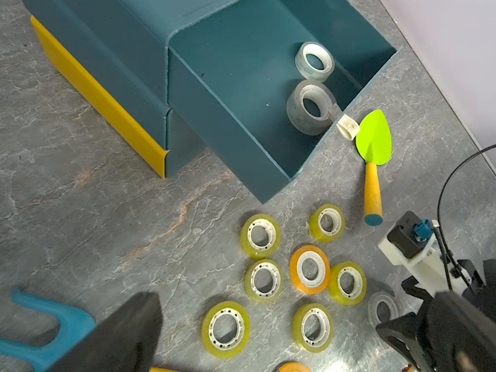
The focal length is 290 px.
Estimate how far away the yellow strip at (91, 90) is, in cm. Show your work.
Actual size ≈ 19.7 cm
Opposite edges: (38, 36), (164, 164)
Apparent size = √((164 − 38)² + (164 − 36)²) = 180 px
Distance from the camera = focal length × actual size ÷ apparent size = 290 × 19.7 ÷ 180 = 31.7 cm
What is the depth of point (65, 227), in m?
0.295
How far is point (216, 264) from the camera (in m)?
0.332
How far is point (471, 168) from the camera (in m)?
0.584
